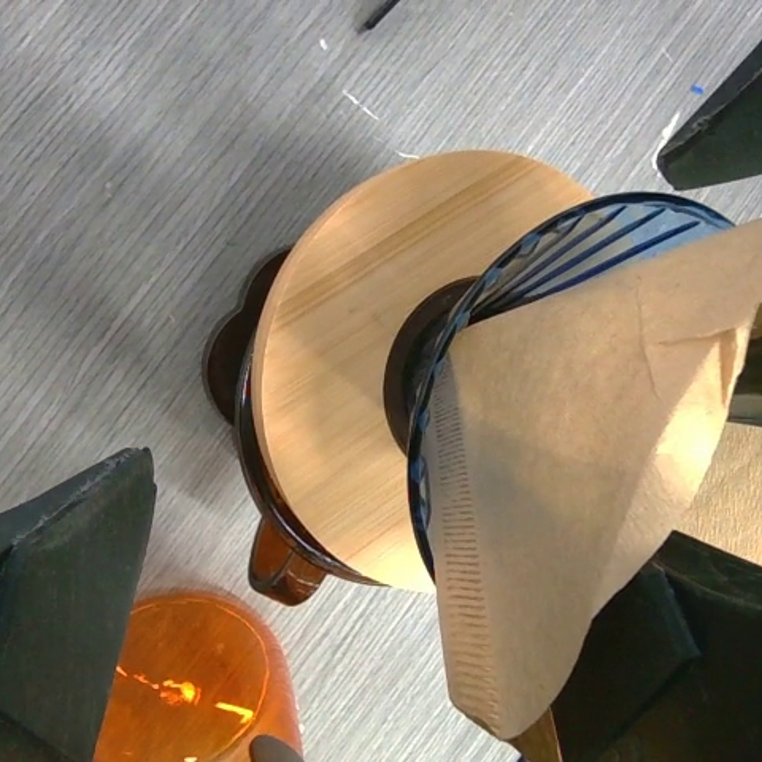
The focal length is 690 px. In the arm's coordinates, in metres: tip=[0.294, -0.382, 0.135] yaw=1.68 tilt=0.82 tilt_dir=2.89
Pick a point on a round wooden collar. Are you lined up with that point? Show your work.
Round wooden collar: pixel (351, 365)
Spot straight below the gripper: (300, 448)
Error right in the picture ≈ 0.013 m
Error up in the picture ≈ 0.020 m
Picture right, in the arm's axes = (cos(yaw), sin(yaw)) = (cos(1.68), sin(1.68)) = (-0.109, 0.994)
Picture up, in the arm's axes = (-sin(yaw), cos(yaw)) = (-0.994, -0.109)
Move = error right * picture right + error up * picture up = 0.013 * (-0.109, 0.994) + 0.020 * (-0.994, -0.109) = (-0.021, 0.011) m
Target = tip + move = (0.294, -0.382) + (-0.021, 0.011) = (0.273, -0.371) m
Distance to move = sqrt((-0.021)^2 + 0.011^2) = 0.024 m
Lined up (within 0.02 m)? 0.024 >= 0.02, so no
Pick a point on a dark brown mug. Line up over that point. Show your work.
Dark brown mug: pixel (280, 556)
Spot straight below the gripper: (300, 448)
Error right in the picture ≈ 0.003 m
Error up in the picture ≈ -0.039 m
Picture right, in the arm's axes = (cos(yaw), sin(yaw)) = (cos(1.68), sin(1.68)) = (-0.109, 0.994)
Picture up, in the arm's axes = (-sin(yaw), cos(yaw)) = (-0.994, -0.109)
Move = error right * picture right + error up * picture up = 0.003 * (-0.109, 0.994) + (-0.039) * (-0.994, -0.109) = (0.038, 0.007) m
Target = tip + move = (0.294, -0.382) + (0.038, 0.007) = (0.332, -0.375) m
Distance to move = sqrt(0.038^2 + 0.007^2) = 0.039 m
Lined up before the move (within 0.02 m)? 0.039 >= 0.02, so no
